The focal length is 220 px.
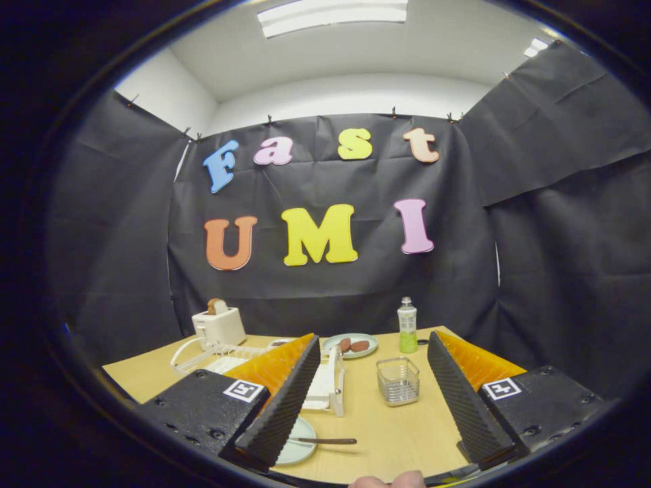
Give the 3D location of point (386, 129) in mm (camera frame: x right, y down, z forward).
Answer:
(308, -761, 1050)

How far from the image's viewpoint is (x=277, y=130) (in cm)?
109.8

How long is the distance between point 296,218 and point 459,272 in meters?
0.826

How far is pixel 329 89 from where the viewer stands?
3.853 ft

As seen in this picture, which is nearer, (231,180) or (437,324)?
(437,324)

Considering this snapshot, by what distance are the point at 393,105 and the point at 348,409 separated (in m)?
1.636

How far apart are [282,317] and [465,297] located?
34.29 inches

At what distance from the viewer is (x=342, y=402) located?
312 mm

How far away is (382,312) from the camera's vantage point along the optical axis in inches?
35.18

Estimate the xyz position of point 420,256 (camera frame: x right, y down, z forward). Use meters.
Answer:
(0.431, 0.065, 0.927)

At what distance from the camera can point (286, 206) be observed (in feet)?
3.343

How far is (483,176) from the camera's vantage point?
2.899 ft

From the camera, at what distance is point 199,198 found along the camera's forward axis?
1.071m

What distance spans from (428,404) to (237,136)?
63.48 inches

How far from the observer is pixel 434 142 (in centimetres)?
101.6

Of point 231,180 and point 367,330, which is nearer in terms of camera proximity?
point 367,330

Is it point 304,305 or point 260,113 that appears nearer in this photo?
point 304,305
